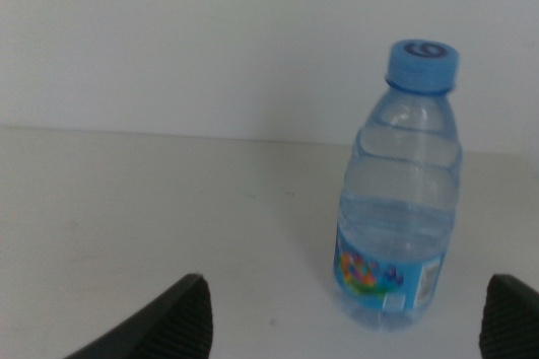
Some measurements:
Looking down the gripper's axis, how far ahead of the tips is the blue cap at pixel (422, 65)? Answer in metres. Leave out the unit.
0.103
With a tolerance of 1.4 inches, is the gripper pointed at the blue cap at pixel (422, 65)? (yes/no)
no
